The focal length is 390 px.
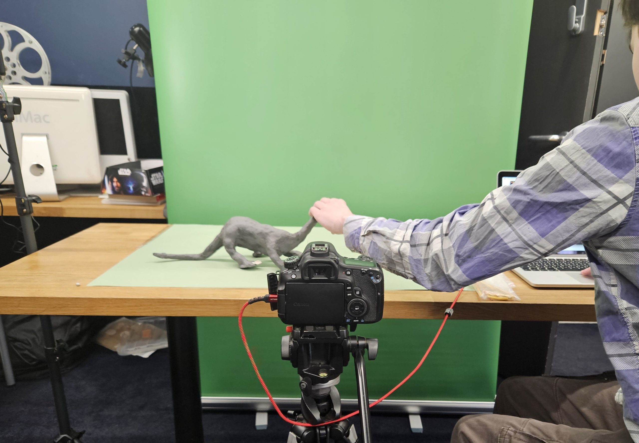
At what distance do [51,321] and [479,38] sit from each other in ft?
5.40

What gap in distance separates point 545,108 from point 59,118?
2.13m

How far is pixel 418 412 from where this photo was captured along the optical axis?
1652 millimetres

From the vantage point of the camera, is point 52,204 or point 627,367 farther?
point 52,204

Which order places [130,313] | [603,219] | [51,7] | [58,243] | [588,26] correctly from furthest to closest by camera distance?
[51,7] → [588,26] → [58,243] → [130,313] → [603,219]

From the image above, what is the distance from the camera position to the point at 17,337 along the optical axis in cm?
177

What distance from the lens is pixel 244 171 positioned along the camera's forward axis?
1448 millimetres

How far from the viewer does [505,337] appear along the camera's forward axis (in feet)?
6.13

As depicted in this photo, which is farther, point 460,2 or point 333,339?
point 460,2

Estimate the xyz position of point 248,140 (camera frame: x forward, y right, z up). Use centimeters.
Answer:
(142, -26, 29)

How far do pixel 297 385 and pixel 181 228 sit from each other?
2.67 ft

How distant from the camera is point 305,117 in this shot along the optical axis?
1.40 meters

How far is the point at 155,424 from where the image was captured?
1567mm

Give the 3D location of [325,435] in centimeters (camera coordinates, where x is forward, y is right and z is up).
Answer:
(77, 1, -41)

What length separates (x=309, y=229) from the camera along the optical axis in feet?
3.47

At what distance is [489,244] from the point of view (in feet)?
2.06

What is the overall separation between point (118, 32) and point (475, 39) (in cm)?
179

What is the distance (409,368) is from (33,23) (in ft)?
8.32

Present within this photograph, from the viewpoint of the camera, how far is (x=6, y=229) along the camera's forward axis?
2.04 m

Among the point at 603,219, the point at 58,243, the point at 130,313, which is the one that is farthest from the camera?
the point at 58,243

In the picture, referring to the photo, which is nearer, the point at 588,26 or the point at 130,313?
the point at 130,313

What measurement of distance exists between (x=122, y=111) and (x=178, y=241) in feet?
3.26

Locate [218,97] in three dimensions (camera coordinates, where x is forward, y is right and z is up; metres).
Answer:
(1.38, -0.35, 0.43)
